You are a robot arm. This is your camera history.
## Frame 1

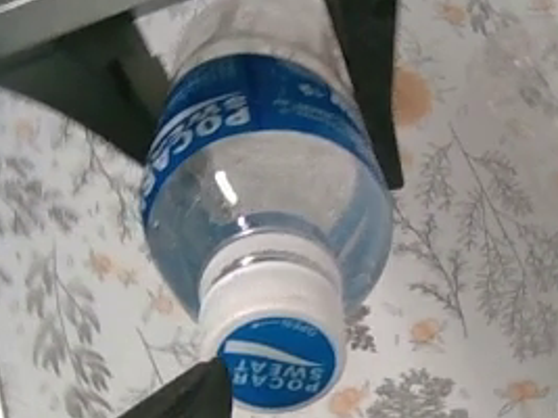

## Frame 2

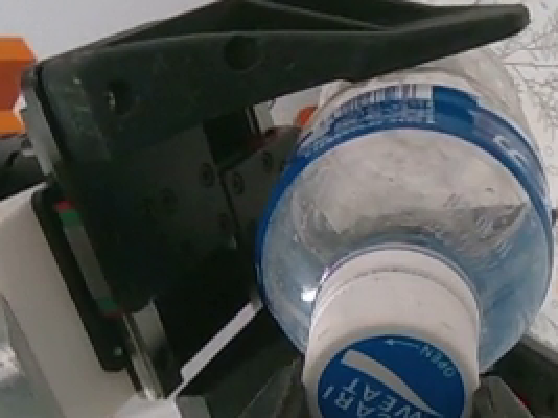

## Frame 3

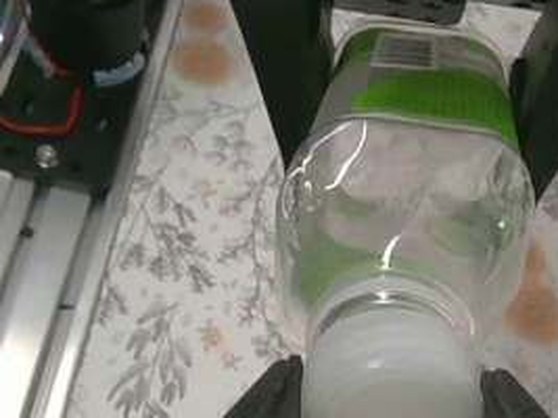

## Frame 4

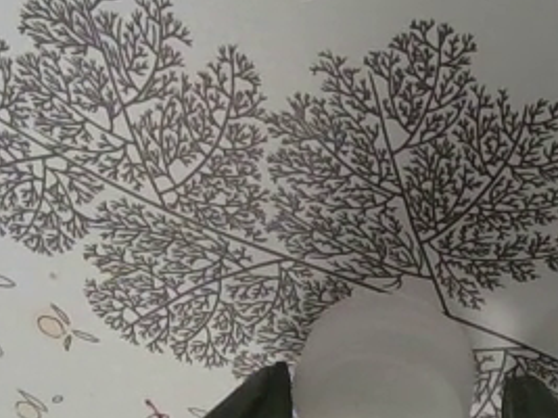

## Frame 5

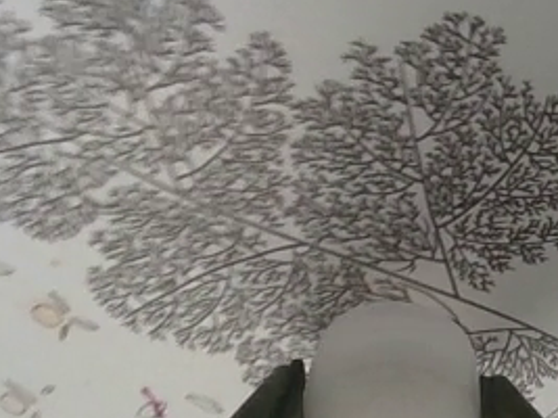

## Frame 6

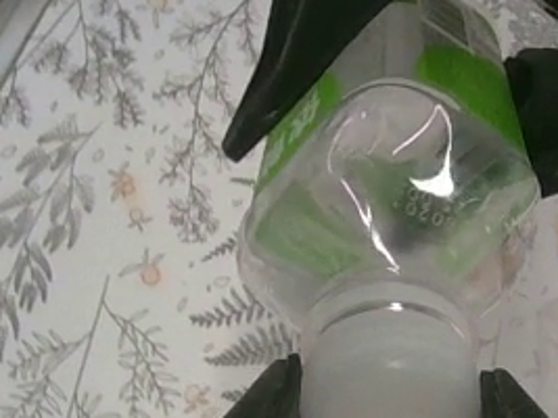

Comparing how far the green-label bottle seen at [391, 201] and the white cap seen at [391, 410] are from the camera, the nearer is the white cap.
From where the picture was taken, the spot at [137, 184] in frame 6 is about 38.9 cm away.
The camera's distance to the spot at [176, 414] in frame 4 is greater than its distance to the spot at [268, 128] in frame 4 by 4.2 cm.
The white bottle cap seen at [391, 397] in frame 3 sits 13.6 cm from the camera.
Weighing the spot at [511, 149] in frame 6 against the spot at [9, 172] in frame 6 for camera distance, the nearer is the spot at [511, 149] in frame 6.
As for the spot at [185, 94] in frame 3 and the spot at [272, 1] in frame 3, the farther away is the spot at [185, 94] in frame 3.
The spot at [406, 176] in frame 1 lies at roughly 48.8 cm from the camera.
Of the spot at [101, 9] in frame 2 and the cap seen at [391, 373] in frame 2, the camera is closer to the cap seen at [391, 373] in frame 2.
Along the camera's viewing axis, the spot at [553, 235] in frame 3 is 53.3 cm out.
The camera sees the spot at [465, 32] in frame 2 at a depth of 21.3 cm.
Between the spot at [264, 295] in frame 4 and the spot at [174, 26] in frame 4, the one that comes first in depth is the spot at [174, 26] in frame 4.
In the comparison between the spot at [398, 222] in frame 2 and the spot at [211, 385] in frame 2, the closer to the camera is the spot at [398, 222] in frame 2.
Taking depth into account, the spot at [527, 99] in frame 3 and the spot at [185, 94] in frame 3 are 35.3 cm apart.
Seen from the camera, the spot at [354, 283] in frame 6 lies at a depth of 15.9 cm.
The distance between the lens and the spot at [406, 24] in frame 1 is 53.9 cm.
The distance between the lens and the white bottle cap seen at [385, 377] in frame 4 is 13.6 cm.
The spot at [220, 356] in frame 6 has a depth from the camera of 38.2 cm.
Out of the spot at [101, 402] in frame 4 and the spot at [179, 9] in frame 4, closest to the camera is the spot at [179, 9] in frame 4.
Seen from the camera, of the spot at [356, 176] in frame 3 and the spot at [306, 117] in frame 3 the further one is the spot at [306, 117] in frame 3.
